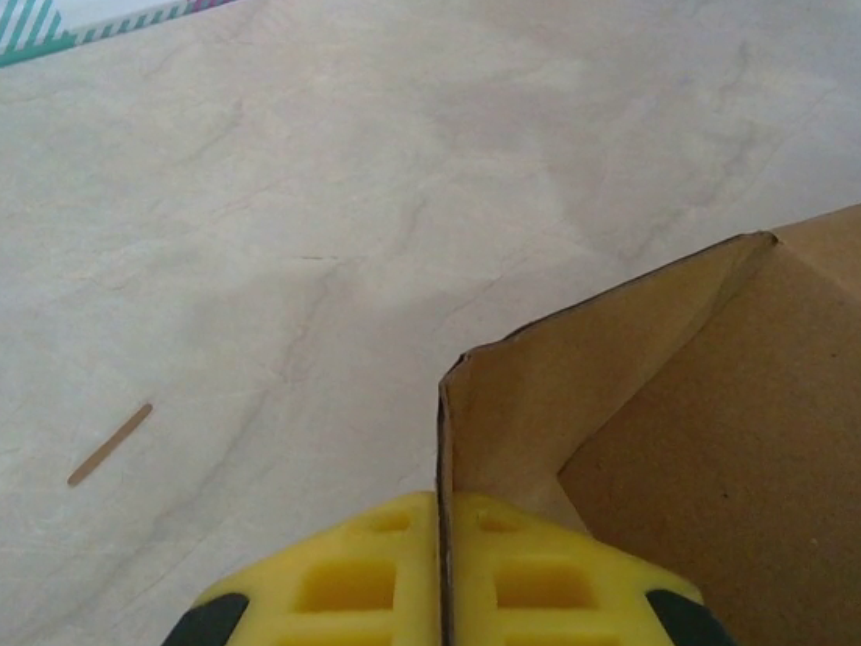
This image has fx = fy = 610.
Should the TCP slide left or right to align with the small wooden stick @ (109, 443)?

left

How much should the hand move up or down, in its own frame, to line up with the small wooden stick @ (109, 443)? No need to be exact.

down by 8 centimetres

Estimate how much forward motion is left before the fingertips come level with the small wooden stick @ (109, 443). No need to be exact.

12 centimetres

